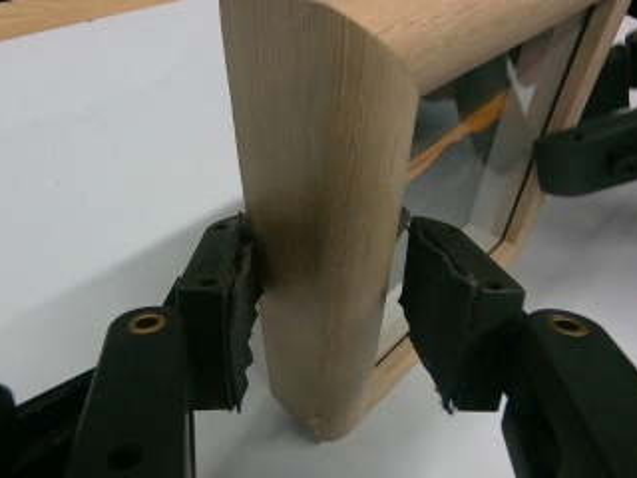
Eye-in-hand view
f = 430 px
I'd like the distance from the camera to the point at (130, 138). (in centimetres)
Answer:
21 centimeters
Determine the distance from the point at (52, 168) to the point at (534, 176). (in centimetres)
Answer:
20 centimeters
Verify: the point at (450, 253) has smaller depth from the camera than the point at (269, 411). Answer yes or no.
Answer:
Yes
